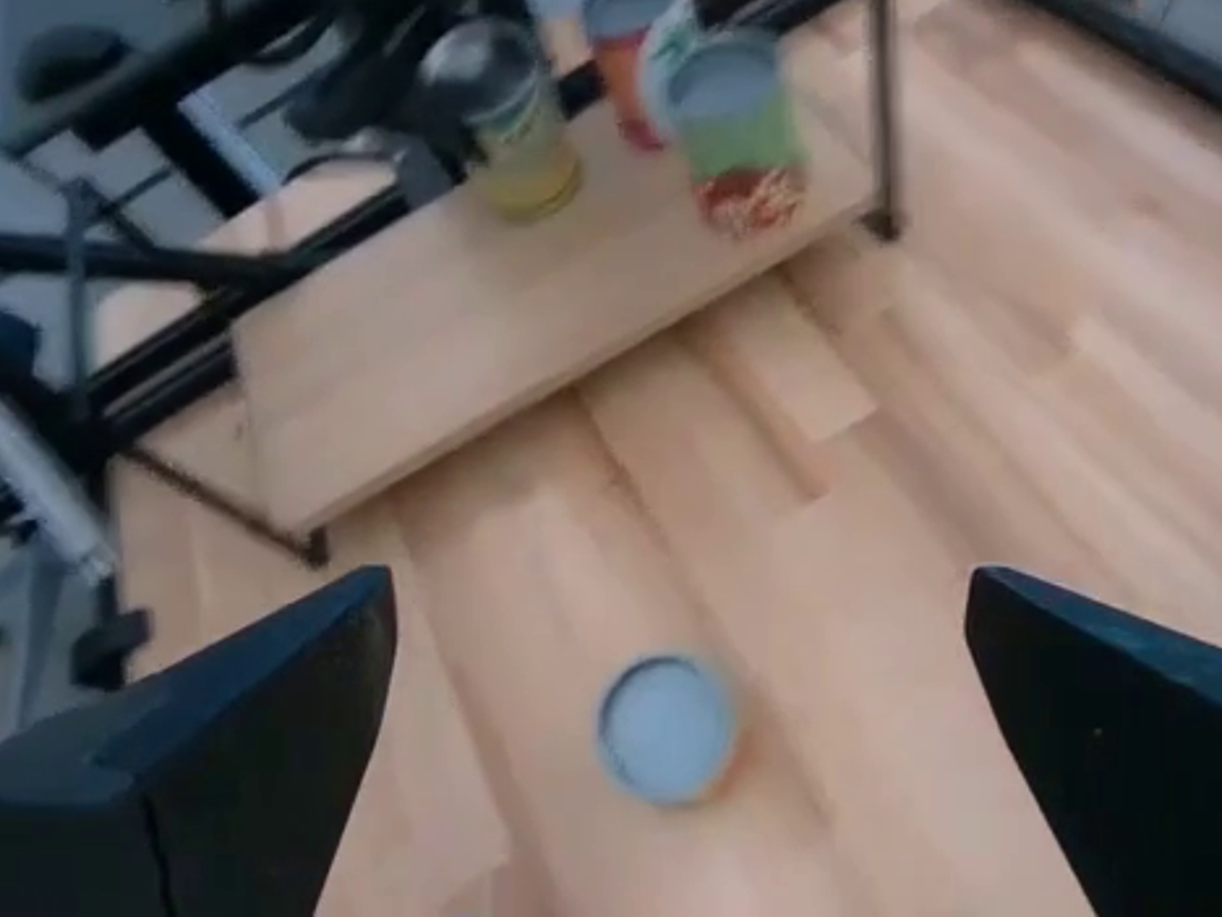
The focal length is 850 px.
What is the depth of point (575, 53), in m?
0.688
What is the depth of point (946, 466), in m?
0.423
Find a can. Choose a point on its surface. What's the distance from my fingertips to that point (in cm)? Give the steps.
Where the fingertips would meet: pixel (696, 598), depth ≈ 10.9 cm
Can: pixel (729, 95), depth ≈ 42.0 cm
Ahead = object depth - fingertip depth = 42.0 - 10.9 = 31.1 cm
Right of the fingertips ≈ 4.7 cm
Down from the fingertips ≈ -19.7 cm
Total distance = √(ahead² + right² + down²) = √(31.1² + 4.7² + (-19.7)²) = 37.1 cm
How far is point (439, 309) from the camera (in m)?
0.528
